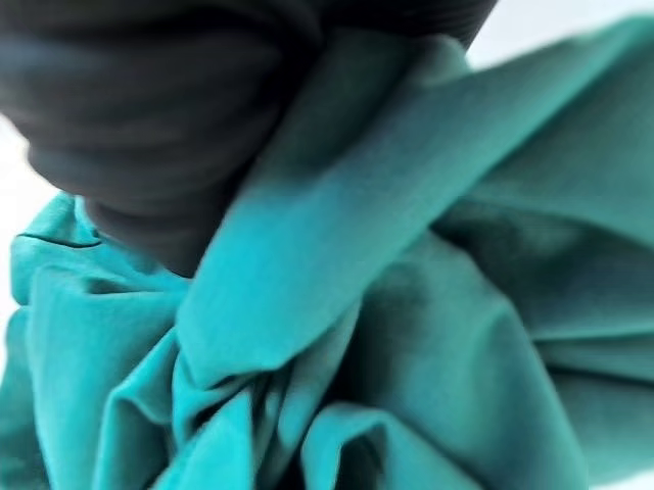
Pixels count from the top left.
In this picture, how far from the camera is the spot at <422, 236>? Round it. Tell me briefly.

The distance between the lens and the spot at <422, 236> is 7cm.

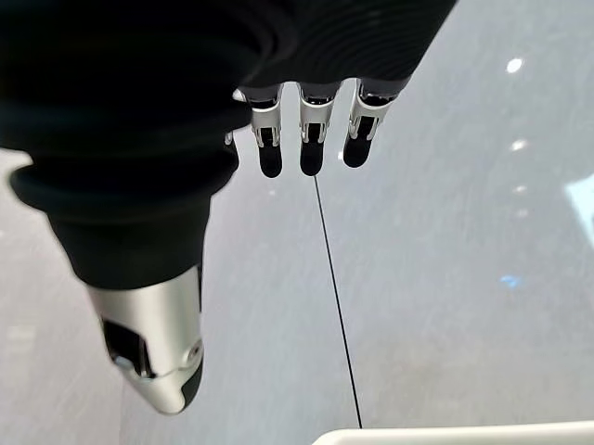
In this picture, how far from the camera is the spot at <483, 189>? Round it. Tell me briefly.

The distance between the lens and the spot at <483, 189> is 55cm.

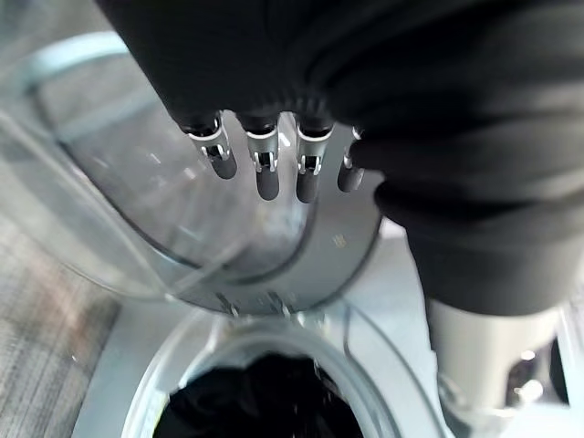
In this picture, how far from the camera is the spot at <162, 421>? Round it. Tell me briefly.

The distance between the lens and the spot at <162, 421> is 37cm.

